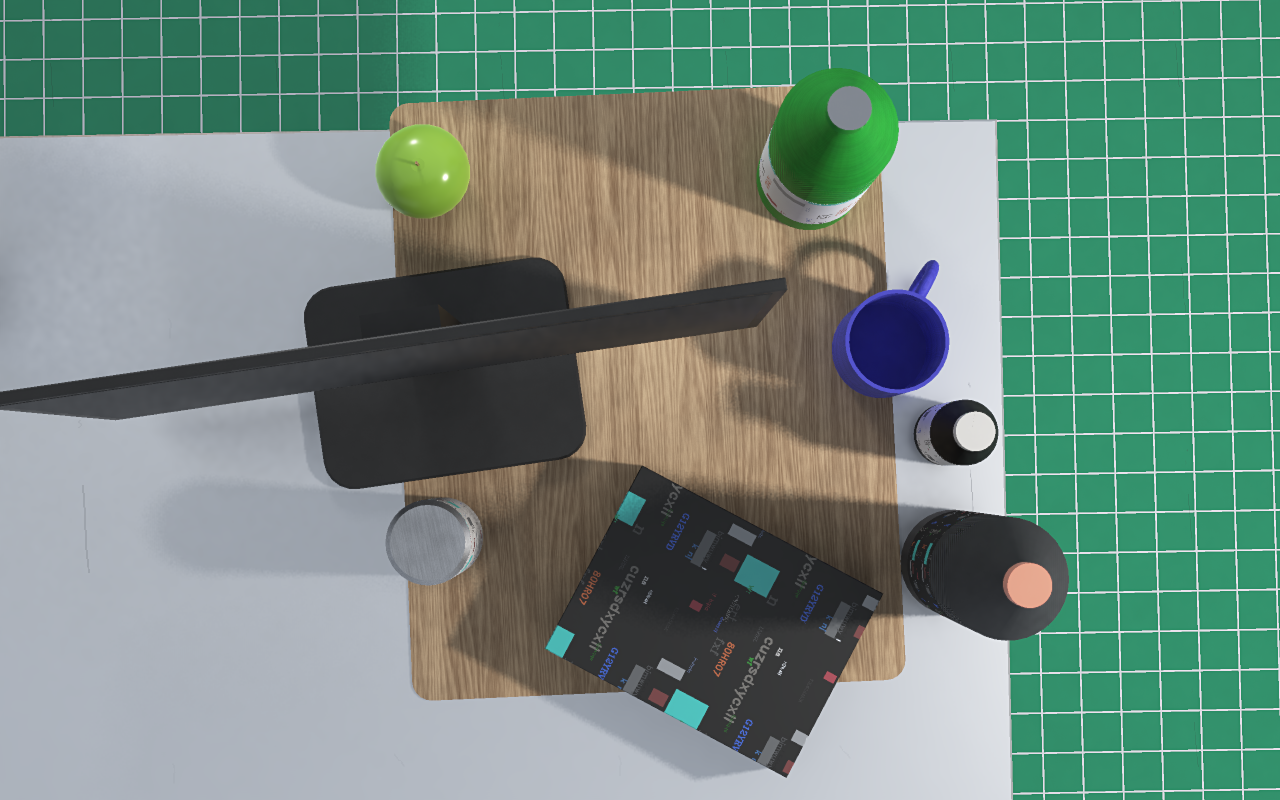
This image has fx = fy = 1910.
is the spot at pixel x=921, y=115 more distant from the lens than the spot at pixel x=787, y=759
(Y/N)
Y

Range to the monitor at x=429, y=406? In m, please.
1.58 m

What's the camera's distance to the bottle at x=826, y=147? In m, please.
1.33 m

